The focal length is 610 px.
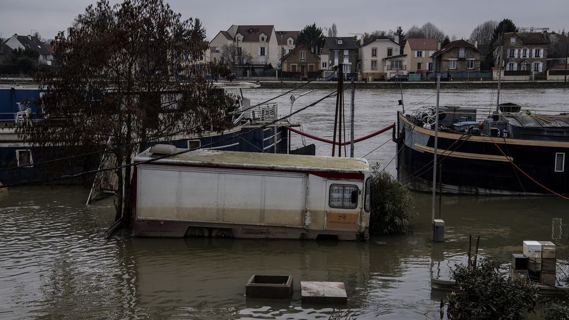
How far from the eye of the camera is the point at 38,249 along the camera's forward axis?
608 inches

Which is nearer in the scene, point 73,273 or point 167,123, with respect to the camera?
point 73,273

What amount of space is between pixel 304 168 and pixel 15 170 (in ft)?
48.1

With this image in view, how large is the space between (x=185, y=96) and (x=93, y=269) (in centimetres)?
566

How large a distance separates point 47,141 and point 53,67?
7.68 feet

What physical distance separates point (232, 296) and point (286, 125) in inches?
587

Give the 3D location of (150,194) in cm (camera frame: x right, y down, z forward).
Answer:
(-336, 88, 1545)

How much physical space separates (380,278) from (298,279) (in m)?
1.79

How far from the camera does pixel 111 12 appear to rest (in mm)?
16969

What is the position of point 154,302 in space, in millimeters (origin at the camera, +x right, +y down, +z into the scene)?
(-2479, 2715, 11734)

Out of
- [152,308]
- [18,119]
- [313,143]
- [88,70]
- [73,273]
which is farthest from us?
[313,143]

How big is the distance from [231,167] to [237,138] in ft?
31.8

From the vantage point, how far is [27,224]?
18281 mm

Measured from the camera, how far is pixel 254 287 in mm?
11633

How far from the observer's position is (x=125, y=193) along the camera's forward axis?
57.0 feet

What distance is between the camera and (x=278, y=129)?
30.6m

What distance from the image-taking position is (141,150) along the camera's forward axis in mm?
19234

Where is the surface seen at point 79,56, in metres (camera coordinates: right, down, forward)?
(-5.45, -2.76, 16.38)

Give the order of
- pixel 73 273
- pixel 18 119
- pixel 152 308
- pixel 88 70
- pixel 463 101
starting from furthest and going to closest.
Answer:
1. pixel 463 101
2. pixel 18 119
3. pixel 88 70
4. pixel 73 273
5. pixel 152 308

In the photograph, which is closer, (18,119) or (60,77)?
(60,77)

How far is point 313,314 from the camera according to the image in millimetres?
10922

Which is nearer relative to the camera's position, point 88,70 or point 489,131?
point 88,70

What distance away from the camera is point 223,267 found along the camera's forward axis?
13867 millimetres
